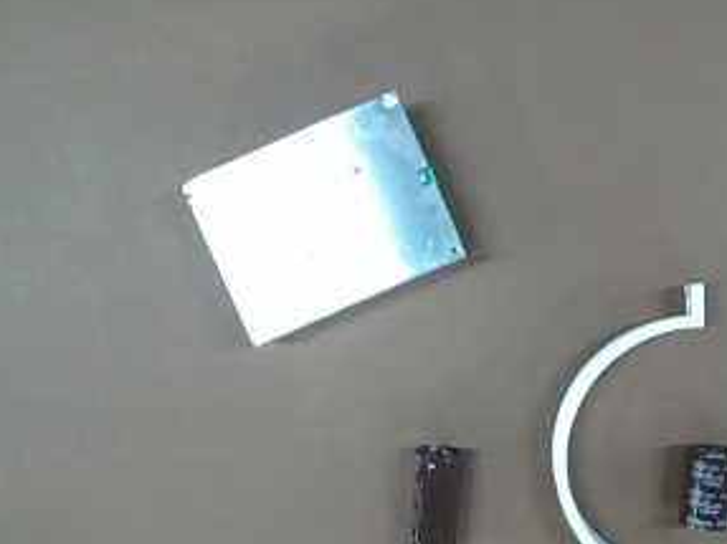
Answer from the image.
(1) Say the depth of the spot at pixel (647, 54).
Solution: Around 56.3cm.
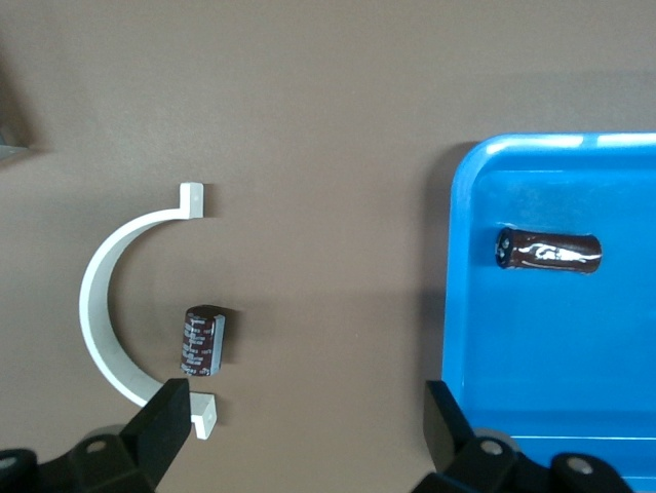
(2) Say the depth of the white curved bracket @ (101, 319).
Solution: Around 30.9cm.
